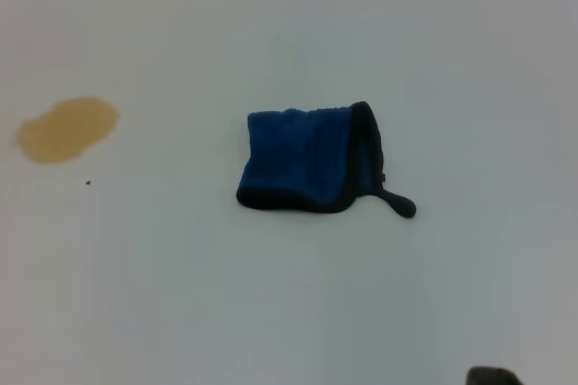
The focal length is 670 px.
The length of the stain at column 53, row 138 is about 0.09 metres.
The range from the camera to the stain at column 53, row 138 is 0.61 metres.
